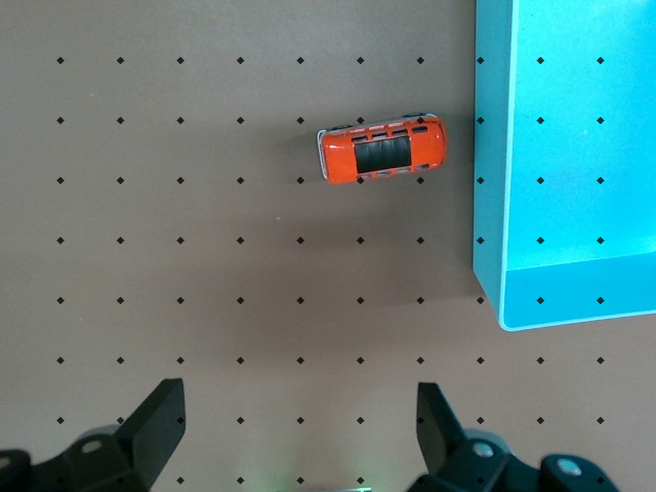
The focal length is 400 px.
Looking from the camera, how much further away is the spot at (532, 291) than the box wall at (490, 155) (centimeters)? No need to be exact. 7 cm.
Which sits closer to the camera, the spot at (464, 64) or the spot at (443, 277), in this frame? The spot at (464, 64).
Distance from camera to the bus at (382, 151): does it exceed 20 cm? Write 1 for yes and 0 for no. 1
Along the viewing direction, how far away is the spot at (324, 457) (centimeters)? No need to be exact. 59 cm.
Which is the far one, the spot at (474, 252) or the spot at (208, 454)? The spot at (208, 454).
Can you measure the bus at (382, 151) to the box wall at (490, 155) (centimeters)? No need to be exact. 10 cm.
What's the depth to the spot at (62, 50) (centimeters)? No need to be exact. 37 cm.
